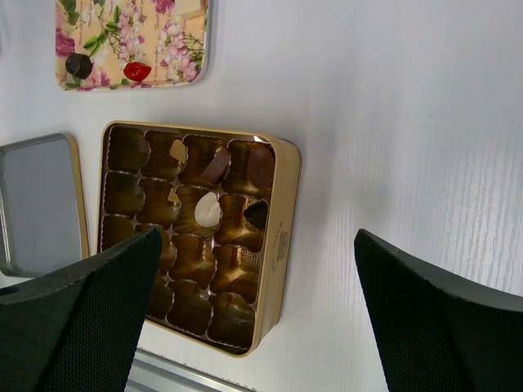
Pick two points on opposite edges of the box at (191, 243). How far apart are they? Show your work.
Real size ≈ 18.0 cm
Edges: (183, 334), (203, 128)
Apparent size = √((203 − 183)² + (334 − 128)²) = 207 px
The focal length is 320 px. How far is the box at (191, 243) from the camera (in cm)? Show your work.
Depth = focal length × real size / apparent size = 320 × 18.0 / 207 = 27.8 cm
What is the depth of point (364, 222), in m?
0.264
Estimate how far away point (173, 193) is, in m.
0.309
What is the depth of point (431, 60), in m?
0.237
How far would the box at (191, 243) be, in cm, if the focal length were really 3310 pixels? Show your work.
Depth = focal length × real size / apparent size = 3310 × 18.0 / 207 = 287.8 cm
